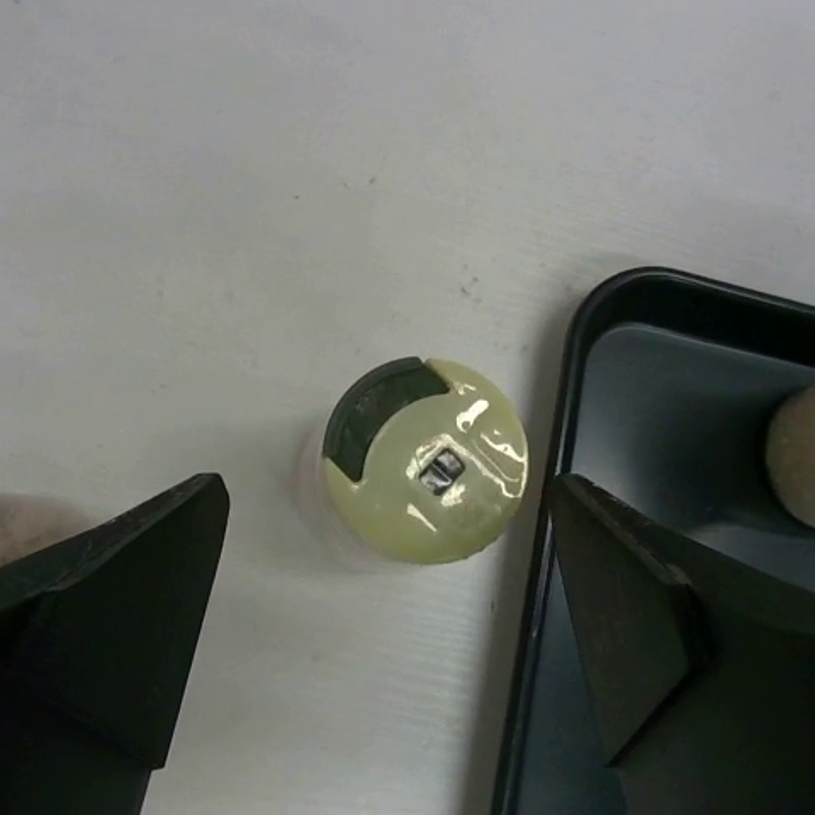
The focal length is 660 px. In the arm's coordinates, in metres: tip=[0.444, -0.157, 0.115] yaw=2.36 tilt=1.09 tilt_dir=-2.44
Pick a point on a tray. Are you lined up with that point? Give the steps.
Tray: at (681, 360)
Going straight down, the gripper lands at: (385, 490)
Offset right in the image ≈ 0.139 m
Offset up in the image ≈ 0.065 m
Image right, in the arm's axes = (cos(yaw), sin(yaw)) = (cos(2.36), sin(2.36)) = (-0.710, 0.704)
Image up, in the arm's axes = (-sin(yaw), cos(yaw)) = (-0.704, -0.710)
Move = offset right × image right + offset up × image up = 0.139 × (-0.710, 0.704) + 0.065 × (-0.704, -0.710) = (-0.144, 0.052) m
New position = tip + move = (0.444, -0.157) + (-0.144, 0.052) = (0.300, -0.105) m
Distance to move = √((-0.144)² + 0.052²) = 0.153 m
Lined up (within 0.02 m)? 0.153 ≥ 0.02, so no
